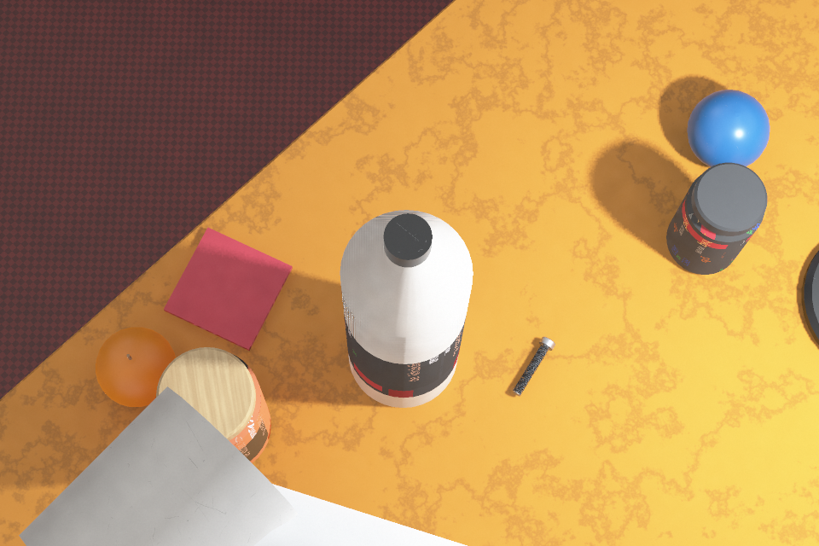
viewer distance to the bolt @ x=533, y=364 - 1.22 metres
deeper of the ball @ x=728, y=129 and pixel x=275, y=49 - Pixel x=275, y=49
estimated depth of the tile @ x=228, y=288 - 1.24 metres
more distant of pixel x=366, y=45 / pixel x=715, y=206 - Pixel x=366, y=45
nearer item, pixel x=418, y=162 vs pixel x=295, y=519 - Pixel x=295, y=519
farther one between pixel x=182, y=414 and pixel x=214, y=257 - Pixel x=214, y=257
